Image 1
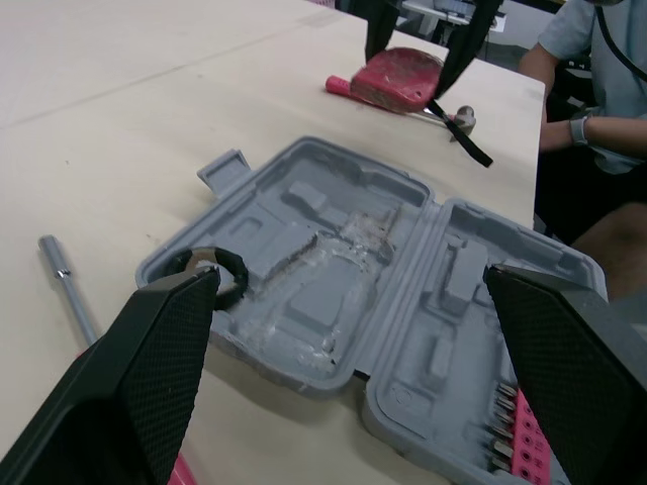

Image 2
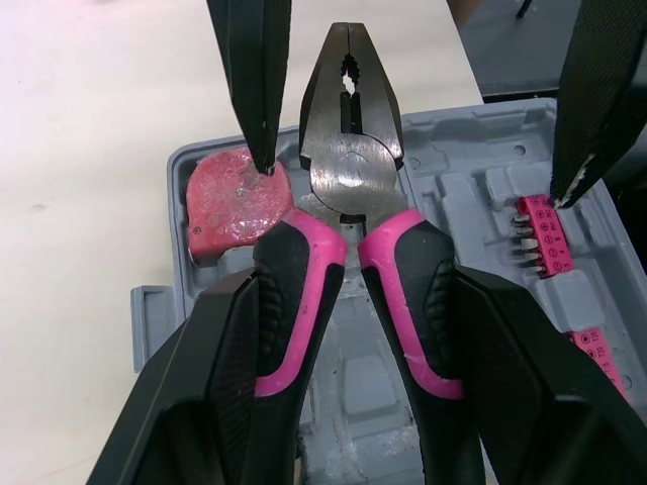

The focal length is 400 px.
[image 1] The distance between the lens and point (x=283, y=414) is 19 cm.
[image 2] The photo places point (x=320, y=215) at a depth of 10 cm.
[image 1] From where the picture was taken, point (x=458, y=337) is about 23 cm away.
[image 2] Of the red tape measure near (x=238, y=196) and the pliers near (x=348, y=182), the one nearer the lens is the pliers.
